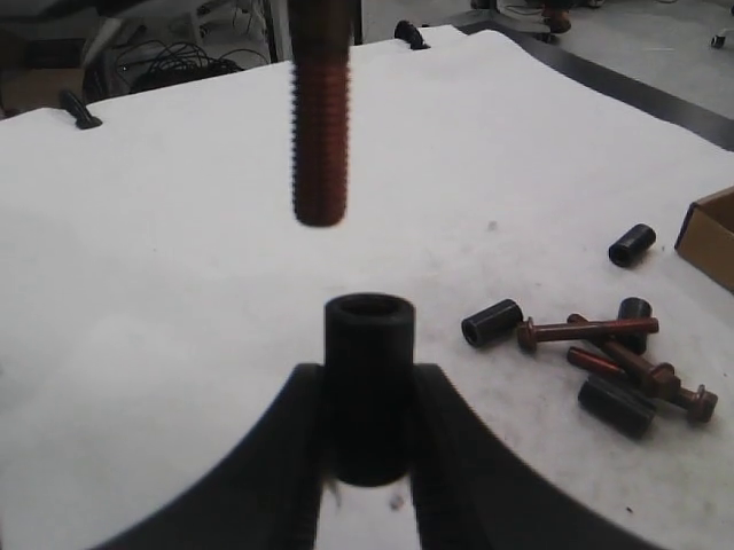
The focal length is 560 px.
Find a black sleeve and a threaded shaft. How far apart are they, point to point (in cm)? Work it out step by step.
Black sleeve: at (367, 379), depth ~ 10.4 cm
Threaded shaft: at (319, 127), depth ~ 9.0 cm
Offset across the image ~ 4.4 cm
Depth offset = 10.4 - 9.0 = 1.4 cm
Distance = sqrt(offset across the image**2 + depth offset**2) = sqrt(4.4**2 + 1.4**2) = 4.6 cm
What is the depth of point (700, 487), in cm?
26.4
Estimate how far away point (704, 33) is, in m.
2.62
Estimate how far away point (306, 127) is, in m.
0.09
